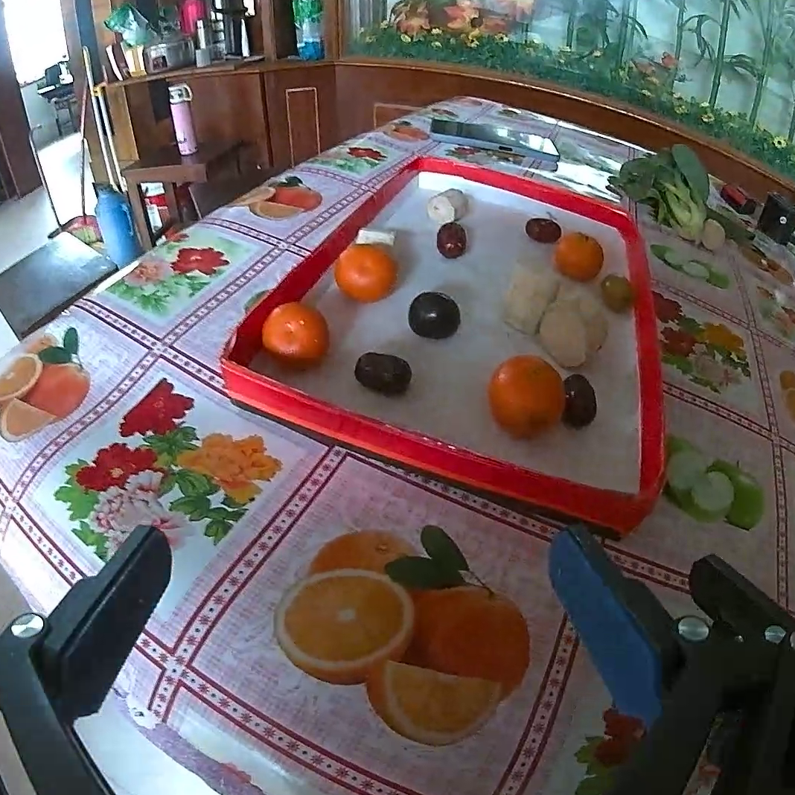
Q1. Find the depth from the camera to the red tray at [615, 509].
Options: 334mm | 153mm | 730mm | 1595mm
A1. 153mm

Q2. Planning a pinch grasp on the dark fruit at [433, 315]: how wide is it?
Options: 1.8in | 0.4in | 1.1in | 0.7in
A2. 1.1in

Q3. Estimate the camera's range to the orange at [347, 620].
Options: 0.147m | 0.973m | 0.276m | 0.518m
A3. 0.147m

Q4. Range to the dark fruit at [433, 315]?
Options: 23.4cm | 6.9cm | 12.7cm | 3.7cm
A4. 23.4cm

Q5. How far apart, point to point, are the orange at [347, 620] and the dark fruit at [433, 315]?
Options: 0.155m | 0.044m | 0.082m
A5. 0.155m

